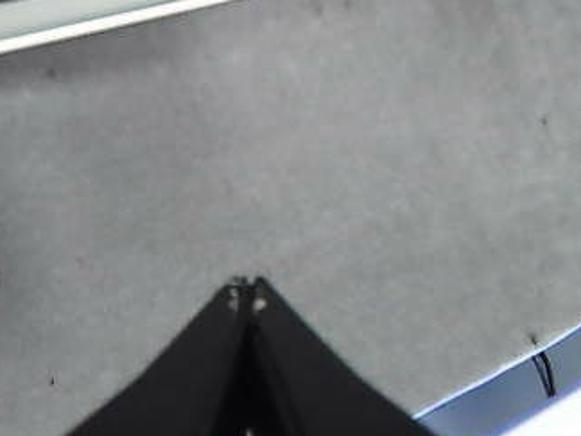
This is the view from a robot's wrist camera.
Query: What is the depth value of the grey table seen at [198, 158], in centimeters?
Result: 46.6 centimeters
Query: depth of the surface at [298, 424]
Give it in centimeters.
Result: 8.7 centimeters
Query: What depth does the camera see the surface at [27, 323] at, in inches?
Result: 15.7 inches
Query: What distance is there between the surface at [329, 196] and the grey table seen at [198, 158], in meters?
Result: 0.083 meters
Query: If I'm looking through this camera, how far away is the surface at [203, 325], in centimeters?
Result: 11.2 centimeters
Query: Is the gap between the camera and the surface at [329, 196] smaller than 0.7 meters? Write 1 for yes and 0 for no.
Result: 1
